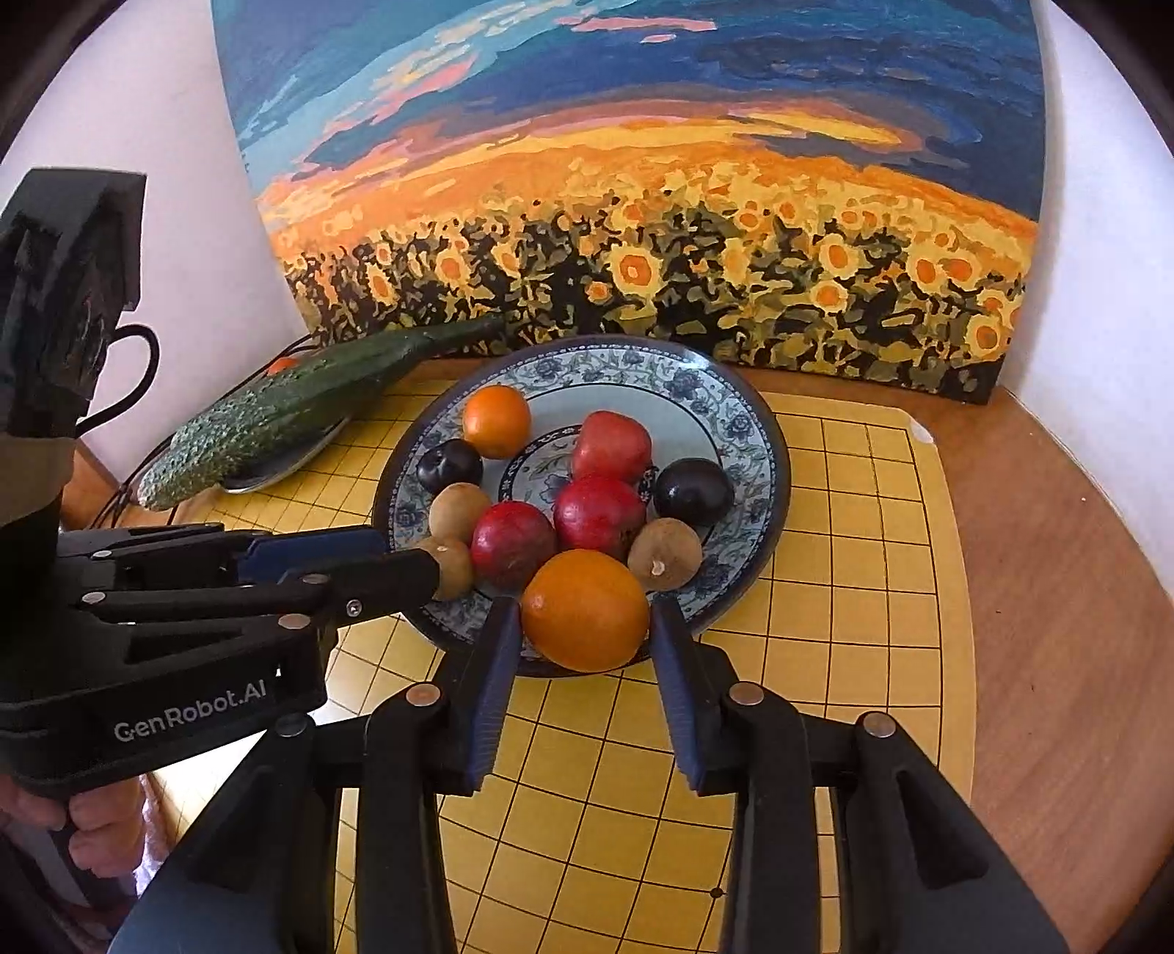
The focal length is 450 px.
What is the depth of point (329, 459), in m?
0.245
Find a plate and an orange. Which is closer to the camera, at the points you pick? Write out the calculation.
Plate: pixel (695, 409), depth: about 20.3 cm
Orange: pixel (585, 607), depth: about 11.1 cm
Comparison: 11.1 < 20.3
Closer: orange
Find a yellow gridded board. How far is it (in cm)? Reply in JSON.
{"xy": [585, 846], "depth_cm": 10.8}
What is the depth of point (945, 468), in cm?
17.1
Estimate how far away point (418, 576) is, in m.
0.130
